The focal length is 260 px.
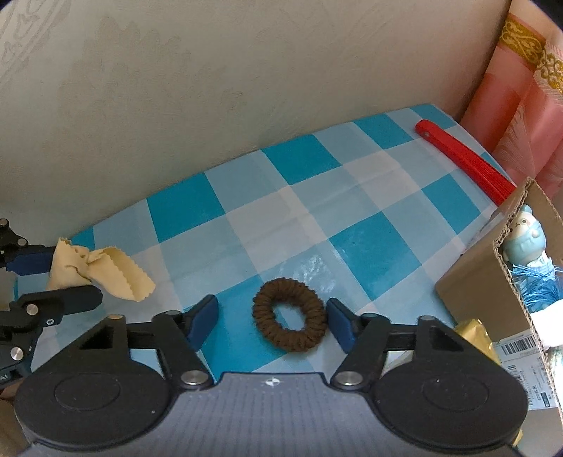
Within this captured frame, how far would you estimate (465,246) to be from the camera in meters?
0.189

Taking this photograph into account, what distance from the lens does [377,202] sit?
0.206m

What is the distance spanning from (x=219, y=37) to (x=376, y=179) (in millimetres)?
173

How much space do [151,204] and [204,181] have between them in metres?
0.049

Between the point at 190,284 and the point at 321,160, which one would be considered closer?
the point at 190,284

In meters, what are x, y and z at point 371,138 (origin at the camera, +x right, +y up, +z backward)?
(0.103, 0.109, -0.247)

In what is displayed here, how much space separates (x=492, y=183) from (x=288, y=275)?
25.5cm

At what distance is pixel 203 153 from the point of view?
19.8cm

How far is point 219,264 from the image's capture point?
17.6 cm

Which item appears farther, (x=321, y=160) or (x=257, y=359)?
(x=321, y=160)

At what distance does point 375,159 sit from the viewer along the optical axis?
23.1 centimetres

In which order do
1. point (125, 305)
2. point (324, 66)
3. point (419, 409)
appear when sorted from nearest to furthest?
point (419, 409) < point (125, 305) < point (324, 66)

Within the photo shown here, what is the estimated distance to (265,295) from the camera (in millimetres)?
154

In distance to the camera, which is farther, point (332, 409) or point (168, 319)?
point (168, 319)

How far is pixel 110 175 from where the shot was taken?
16.2 cm

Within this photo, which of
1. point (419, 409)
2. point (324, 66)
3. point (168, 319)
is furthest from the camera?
point (324, 66)

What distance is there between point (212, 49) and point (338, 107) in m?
0.145

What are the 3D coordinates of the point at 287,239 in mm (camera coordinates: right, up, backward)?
(9, 1, -186)

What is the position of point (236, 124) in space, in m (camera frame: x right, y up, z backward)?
(-0.030, 0.093, -0.191)

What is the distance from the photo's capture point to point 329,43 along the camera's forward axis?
160mm

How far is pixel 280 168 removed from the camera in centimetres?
22.0

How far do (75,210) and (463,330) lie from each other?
273mm

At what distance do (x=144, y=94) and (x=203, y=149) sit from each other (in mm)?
73
